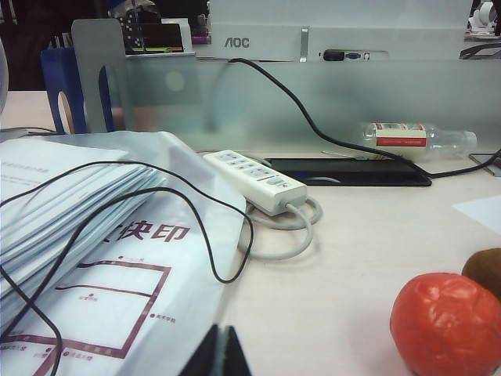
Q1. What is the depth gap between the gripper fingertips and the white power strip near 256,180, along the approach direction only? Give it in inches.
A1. ~14.0 in.

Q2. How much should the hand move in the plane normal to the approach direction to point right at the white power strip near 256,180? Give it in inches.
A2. 0.2 in right / 5.6 in down.

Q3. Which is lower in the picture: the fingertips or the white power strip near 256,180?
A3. The fingertips.

